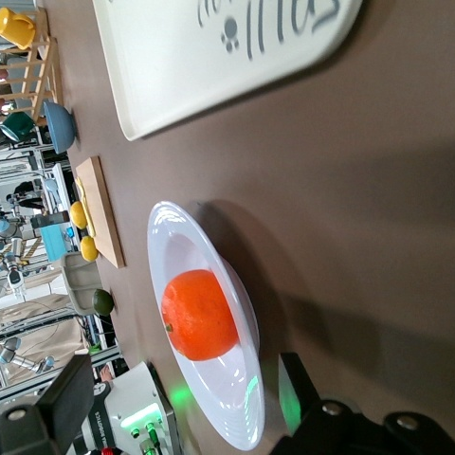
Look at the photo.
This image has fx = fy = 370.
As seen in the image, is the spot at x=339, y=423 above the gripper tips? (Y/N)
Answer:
N.
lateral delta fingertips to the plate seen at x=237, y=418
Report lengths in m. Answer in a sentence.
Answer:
Relative to the jaws, the side-to-side position of the plate seen at x=237, y=418 is 0.035 meters to the right.
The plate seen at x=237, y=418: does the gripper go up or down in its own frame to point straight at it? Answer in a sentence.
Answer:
In the end effector's frame, pointing straight at the plate seen at x=237, y=418 requires the gripper to move down.
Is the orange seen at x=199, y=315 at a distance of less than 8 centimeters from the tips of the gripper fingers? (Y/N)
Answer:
N
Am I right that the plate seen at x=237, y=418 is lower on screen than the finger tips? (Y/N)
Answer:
Y.
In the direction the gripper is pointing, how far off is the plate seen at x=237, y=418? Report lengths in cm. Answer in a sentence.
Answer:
Along the tool axis, the plate seen at x=237, y=418 sits beyond the tool tip by 12.6 centimeters.
